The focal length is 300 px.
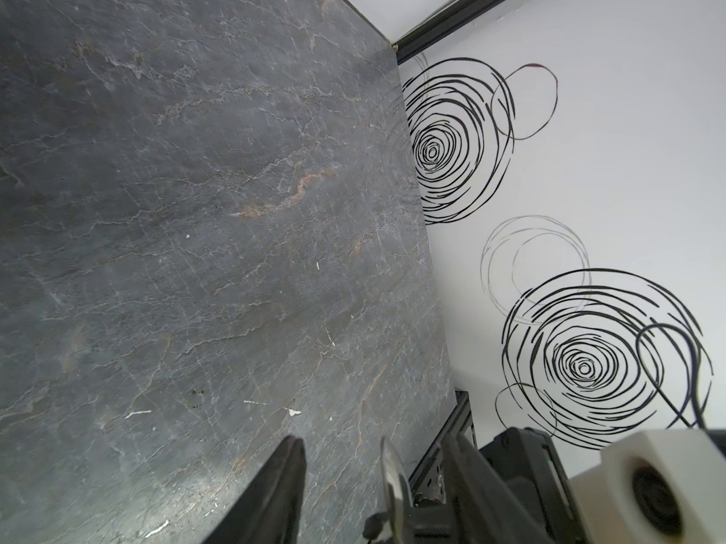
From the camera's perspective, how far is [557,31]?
52.7cm

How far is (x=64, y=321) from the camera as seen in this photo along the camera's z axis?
18.6 centimetres

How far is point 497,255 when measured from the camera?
621mm

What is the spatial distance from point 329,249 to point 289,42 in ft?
0.792

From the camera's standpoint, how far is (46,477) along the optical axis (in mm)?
172

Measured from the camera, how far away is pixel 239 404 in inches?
10.39

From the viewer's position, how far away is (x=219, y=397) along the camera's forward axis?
9.92 inches

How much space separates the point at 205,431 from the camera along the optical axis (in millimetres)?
240

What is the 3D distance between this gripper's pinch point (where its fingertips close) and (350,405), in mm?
300

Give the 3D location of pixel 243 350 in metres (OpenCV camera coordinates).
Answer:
(-0.106, 0.066, 0.275)

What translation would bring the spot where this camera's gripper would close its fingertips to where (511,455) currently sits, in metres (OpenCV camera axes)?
(0.077, 0.042, 0.066)

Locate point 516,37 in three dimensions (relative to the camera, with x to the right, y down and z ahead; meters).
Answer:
(0.288, -0.411, 0.564)

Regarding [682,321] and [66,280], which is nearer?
[66,280]

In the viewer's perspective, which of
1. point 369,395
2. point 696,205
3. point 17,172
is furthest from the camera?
point 696,205

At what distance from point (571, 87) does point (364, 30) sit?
1.227ft

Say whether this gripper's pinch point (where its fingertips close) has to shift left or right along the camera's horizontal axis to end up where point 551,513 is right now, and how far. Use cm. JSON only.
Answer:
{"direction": "right", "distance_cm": 8.3}

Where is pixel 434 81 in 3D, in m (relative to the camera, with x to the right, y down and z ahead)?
(0.156, -0.386, 0.658)

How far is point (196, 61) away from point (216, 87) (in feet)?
0.073

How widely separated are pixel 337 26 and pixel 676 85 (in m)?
0.520

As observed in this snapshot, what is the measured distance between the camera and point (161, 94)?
0.820ft

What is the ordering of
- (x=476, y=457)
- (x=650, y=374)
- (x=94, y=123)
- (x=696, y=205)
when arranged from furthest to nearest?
(x=650, y=374) → (x=696, y=205) → (x=94, y=123) → (x=476, y=457)

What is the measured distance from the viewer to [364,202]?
463 millimetres

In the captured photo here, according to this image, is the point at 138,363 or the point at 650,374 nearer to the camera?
the point at 138,363

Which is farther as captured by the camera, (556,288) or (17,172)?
(556,288)

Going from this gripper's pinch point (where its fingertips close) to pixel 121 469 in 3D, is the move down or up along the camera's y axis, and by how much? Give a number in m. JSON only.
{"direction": "down", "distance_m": 0.066}

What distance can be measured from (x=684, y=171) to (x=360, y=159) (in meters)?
0.499

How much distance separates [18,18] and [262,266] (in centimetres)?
20.7
